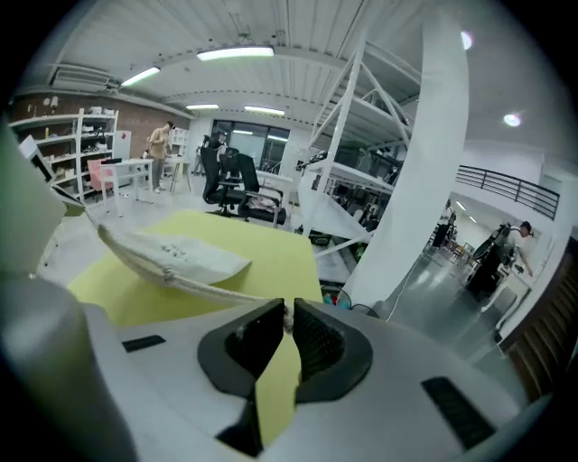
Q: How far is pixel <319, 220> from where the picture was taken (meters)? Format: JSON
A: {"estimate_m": 1.043}
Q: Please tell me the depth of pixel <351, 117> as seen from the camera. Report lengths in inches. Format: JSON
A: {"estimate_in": 30.6}
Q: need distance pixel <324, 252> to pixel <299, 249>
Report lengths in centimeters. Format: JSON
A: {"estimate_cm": 50.2}
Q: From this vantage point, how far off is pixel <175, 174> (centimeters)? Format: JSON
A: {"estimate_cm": 239.9}
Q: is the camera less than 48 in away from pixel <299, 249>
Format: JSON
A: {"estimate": true}
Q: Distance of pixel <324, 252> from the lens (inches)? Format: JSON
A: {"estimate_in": 37.4}
